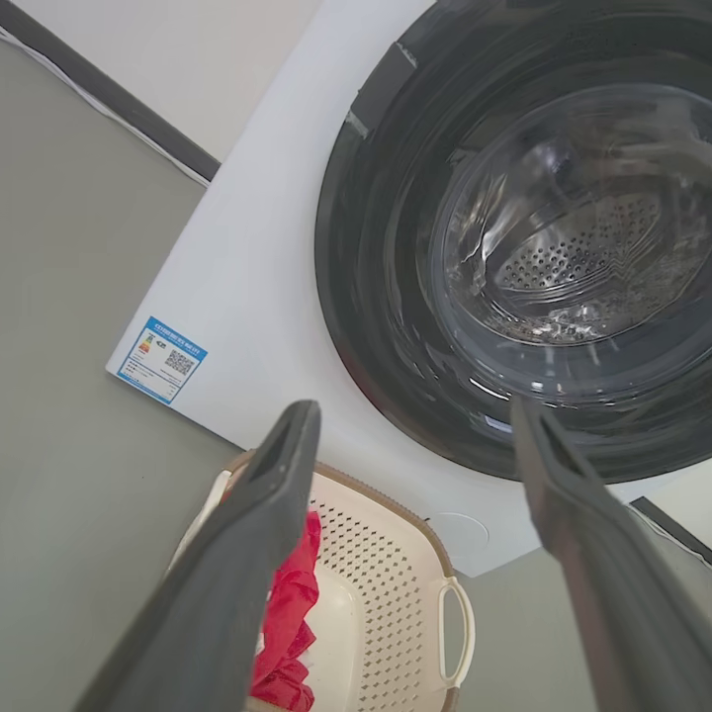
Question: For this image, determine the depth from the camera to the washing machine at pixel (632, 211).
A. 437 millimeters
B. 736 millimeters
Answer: A

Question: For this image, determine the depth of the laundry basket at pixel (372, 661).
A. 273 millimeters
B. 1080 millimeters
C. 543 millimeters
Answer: C

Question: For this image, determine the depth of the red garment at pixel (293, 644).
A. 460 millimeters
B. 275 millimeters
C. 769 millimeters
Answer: A

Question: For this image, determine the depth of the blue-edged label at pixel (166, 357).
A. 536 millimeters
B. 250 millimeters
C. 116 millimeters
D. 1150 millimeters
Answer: A

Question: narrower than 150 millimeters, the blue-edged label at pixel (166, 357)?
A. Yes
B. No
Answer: A

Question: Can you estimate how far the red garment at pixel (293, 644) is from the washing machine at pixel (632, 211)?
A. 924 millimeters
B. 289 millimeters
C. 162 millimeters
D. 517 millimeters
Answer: D

